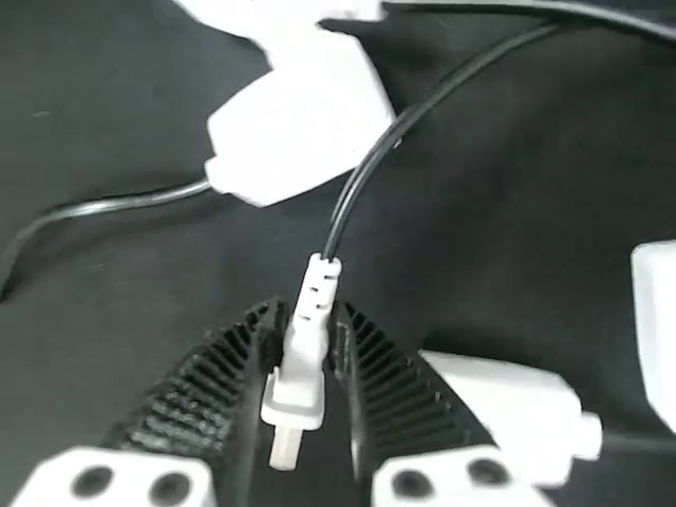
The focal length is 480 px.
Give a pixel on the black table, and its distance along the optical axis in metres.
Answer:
(107, 126), 0.174 metres

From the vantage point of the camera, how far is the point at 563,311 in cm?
14.6

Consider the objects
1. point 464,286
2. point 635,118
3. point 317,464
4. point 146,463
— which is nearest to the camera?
point 146,463

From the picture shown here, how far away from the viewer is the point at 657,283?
126 millimetres

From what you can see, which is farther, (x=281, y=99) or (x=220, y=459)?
(x=281, y=99)

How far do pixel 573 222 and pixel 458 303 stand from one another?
0.041 metres

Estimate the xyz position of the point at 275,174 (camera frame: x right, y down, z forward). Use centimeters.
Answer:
(-1.7, -2.1, 14.2)

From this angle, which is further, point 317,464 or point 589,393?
point 317,464

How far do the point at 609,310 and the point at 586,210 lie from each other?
0.031m

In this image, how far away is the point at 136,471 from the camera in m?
0.073

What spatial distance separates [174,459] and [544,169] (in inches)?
4.77

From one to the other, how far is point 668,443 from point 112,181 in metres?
0.205

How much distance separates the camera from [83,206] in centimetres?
18.3

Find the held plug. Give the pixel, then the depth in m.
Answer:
[301, 370], 0.126 m

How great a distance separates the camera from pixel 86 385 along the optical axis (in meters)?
0.202

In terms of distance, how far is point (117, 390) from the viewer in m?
0.198

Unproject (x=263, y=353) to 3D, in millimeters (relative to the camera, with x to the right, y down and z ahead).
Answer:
(-16, 25, 113)

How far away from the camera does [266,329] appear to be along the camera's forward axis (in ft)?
0.380

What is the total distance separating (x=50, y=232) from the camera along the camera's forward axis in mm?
190
